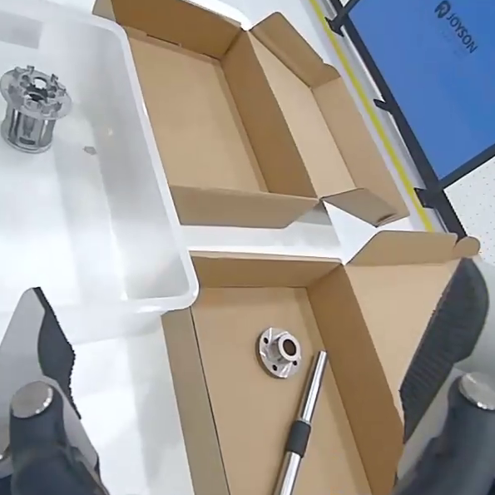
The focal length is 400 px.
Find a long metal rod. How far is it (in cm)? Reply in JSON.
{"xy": [300, 428], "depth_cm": 37.8}
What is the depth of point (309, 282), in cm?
48.4
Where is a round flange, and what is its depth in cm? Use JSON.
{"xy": [279, 348], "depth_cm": 41.3}
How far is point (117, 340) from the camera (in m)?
0.337
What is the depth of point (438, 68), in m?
2.268
